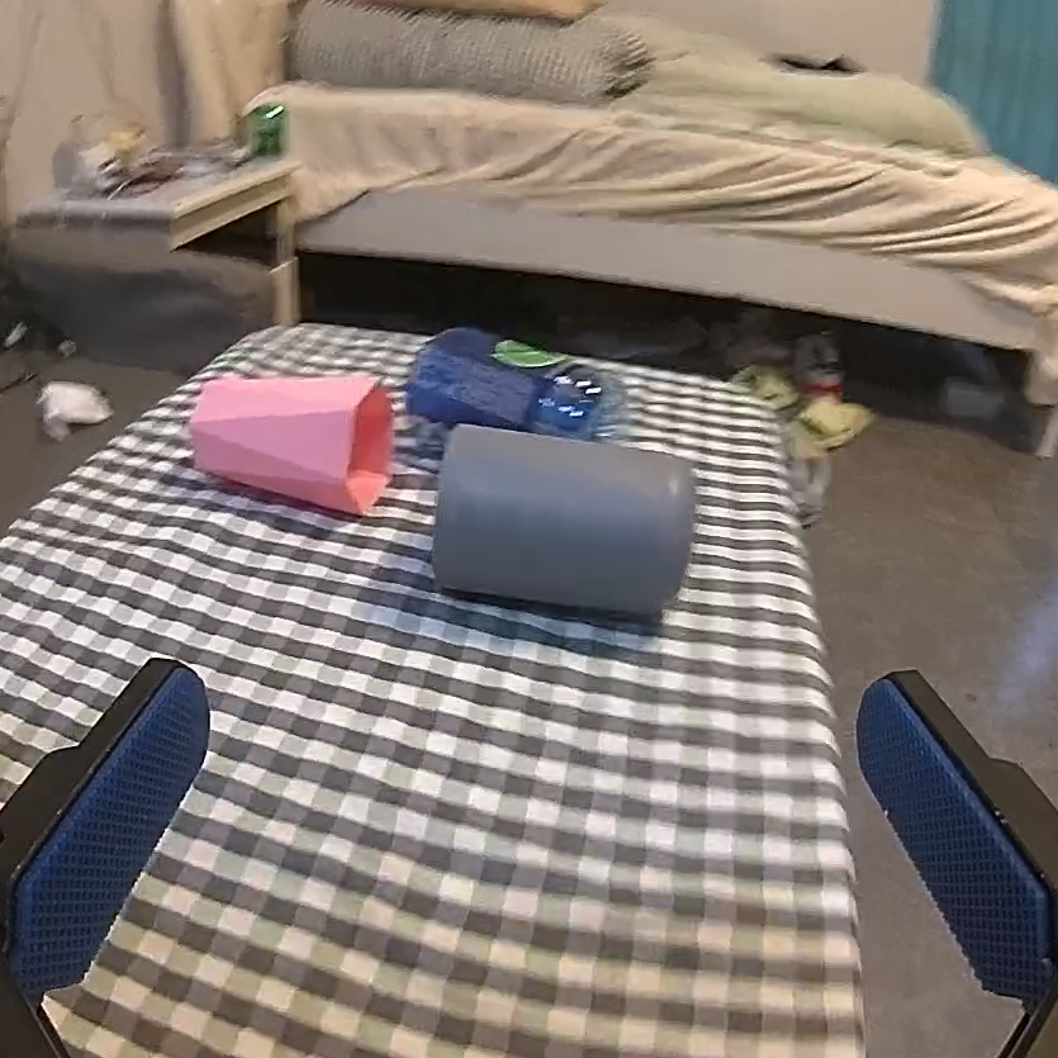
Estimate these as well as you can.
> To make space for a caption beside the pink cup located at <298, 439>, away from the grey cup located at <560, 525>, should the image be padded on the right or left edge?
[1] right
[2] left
2
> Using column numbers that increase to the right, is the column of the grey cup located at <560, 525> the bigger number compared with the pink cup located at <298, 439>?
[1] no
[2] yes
2
